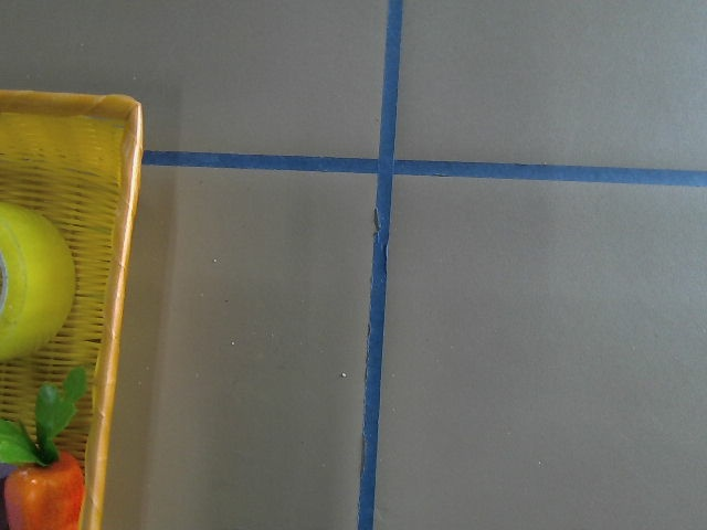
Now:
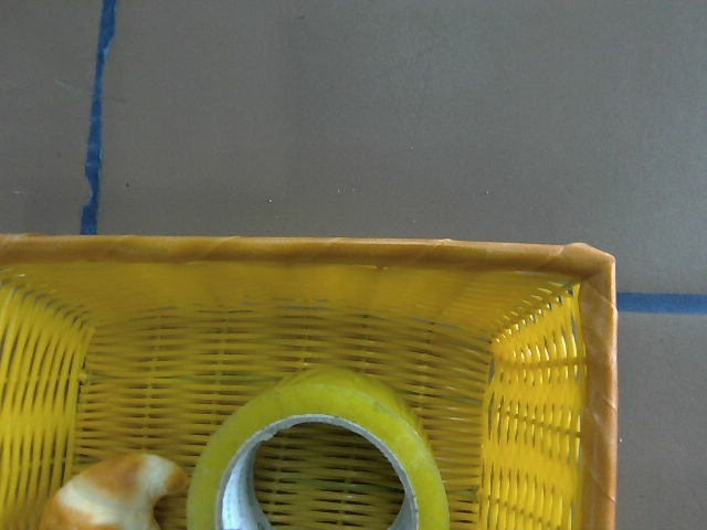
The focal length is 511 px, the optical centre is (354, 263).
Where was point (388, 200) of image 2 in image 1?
[64, 85]
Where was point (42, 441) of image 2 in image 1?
out of view
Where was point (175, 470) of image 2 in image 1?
out of view
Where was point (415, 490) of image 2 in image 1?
[7, 263]
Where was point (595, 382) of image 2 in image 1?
[121, 188]
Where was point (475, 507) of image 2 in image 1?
[102, 306]
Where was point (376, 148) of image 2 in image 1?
[58, 46]
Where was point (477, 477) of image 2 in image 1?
[105, 284]
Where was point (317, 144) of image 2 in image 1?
[17, 43]
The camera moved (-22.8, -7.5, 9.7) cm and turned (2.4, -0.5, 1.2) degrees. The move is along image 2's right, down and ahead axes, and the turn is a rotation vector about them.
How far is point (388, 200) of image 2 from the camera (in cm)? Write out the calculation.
Same point in image 1: (64, 85)
Lens distortion: small
Without the rotation = (64, 85) rotated by (-2.4, 0.5, -1.2) degrees = (70, 115)
Disparity in x = 70 - 388 = -318 px
Pixels from centre = 70 - 354 = -284 px
Depth = (focal length · move right - pixels from centre · move ahead) / disparity = (511 · (-22.8) - (-284) · 9.7) / (-318) = (-11650.8 - (-2754.8)) / (-318) = -8896 / (-318) = 28.0 cm
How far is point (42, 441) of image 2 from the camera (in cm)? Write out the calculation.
Same point in image 1: out of view, so can't triangulate
Depth by eye ≈ 25.1 cm
